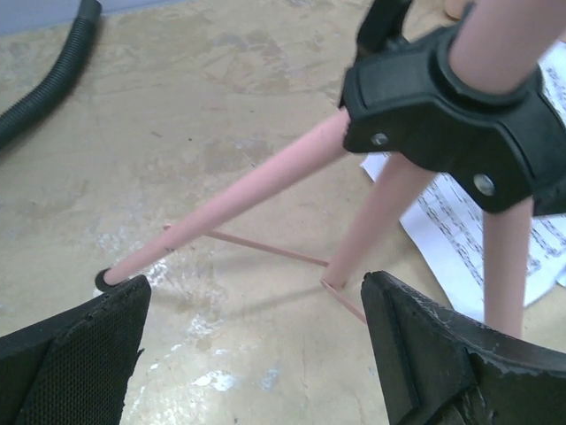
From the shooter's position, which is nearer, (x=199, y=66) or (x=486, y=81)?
(x=486, y=81)

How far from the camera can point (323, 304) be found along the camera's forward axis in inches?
13.39

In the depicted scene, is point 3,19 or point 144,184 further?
point 3,19

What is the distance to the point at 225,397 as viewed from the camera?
30.8 centimetres

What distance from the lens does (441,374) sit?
0.082 meters

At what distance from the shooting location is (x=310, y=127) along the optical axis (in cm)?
41.2

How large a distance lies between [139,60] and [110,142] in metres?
0.111

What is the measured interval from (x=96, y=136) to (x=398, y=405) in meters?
0.391

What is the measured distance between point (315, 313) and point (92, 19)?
0.411m

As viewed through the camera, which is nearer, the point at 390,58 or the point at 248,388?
the point at 390,58

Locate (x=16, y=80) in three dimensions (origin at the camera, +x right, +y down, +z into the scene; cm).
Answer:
(-29.7, -14.7, 42.0)

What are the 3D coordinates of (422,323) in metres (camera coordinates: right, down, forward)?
(0.034, 0.027, 0.093)

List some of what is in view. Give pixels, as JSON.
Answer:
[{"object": "leg", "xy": [256, 189]}]

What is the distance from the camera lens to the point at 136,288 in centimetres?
12.9

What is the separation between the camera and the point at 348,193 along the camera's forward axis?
38.3 centimetres

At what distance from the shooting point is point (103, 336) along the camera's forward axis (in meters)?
0.103

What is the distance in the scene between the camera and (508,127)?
0.320 ft

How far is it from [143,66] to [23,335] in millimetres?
411
